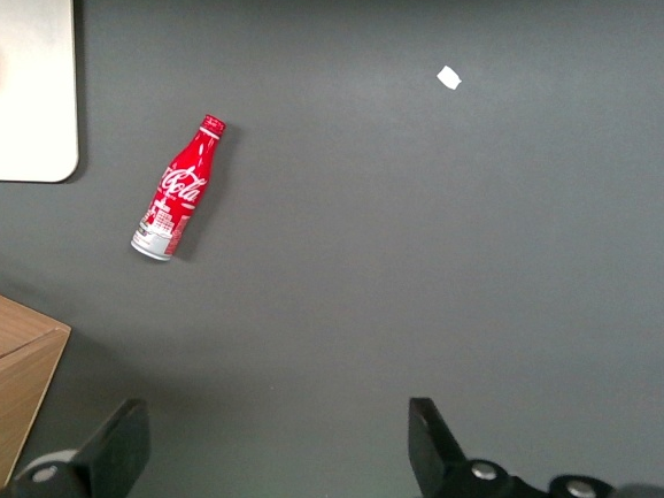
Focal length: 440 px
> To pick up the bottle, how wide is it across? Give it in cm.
approximately 5.2 cm
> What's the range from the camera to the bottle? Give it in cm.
approximately 53.3 cm
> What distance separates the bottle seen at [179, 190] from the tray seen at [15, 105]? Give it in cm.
approximately 25.0 cm
